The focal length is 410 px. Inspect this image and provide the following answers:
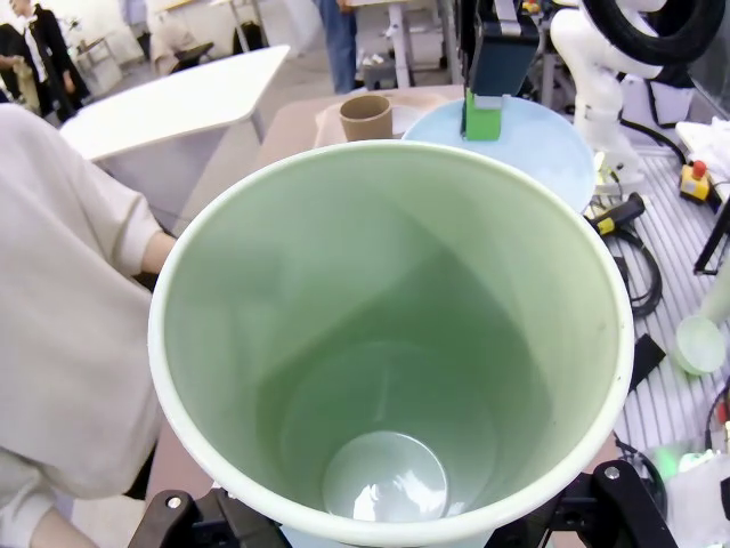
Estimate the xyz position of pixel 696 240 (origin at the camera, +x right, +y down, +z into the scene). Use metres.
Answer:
(0.762, -0.093, 0.734)

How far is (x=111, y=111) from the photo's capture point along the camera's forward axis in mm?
1419

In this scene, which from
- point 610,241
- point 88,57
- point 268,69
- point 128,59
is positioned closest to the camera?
point 610,241

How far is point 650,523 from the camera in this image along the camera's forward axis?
6.4 centimetres

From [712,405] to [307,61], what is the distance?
395.6 centimetres

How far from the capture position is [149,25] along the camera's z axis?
11.621ft

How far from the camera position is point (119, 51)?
14.999 ft

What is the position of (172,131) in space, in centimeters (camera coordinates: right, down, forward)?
(-59.8, -46.3, 113.9)

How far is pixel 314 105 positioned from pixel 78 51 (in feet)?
16.941

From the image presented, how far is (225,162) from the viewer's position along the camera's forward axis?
2479 millimetres

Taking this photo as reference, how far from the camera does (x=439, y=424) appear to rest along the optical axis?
0.167 meters

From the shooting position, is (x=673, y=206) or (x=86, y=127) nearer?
(x=673, y=206)

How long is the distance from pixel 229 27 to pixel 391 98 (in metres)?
3.565

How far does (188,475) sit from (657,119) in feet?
8.656

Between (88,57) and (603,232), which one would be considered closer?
(603,232)

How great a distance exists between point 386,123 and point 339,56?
84.69 inches

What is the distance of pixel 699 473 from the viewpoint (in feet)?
1.281

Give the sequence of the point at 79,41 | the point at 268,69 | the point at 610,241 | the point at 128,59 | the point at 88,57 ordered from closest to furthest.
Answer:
the point at 610,241 → the point at 268,69 → the point at 79,41 → the point at 88,57 → the point at 128,59

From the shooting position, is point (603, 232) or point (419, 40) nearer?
point (603, 232)

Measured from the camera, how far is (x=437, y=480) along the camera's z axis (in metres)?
0.165

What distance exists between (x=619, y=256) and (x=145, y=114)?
1535mm

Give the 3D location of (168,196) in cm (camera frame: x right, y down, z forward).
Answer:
(-121.8, -51.9, 233.8)

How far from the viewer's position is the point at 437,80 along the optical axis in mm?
2907
